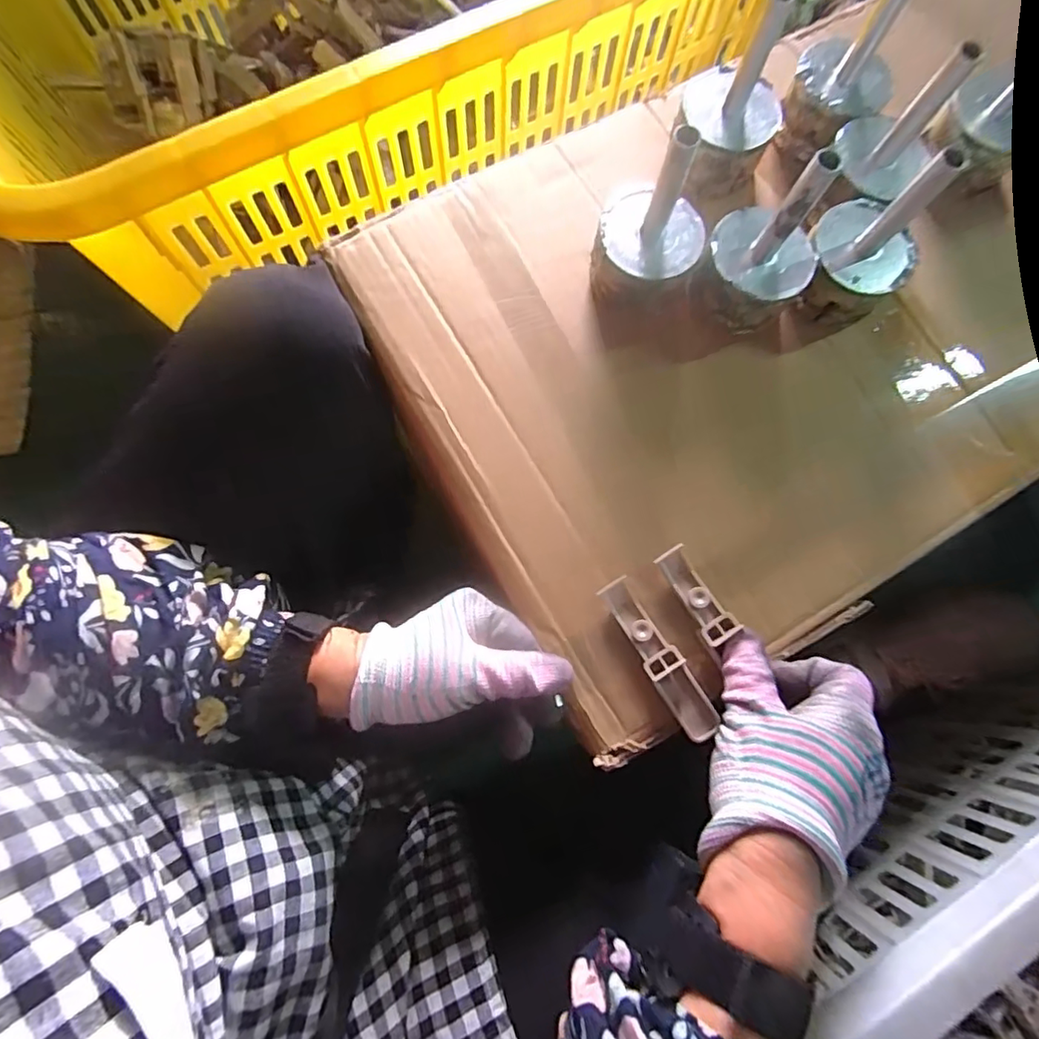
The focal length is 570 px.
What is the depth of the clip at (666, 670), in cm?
32.1
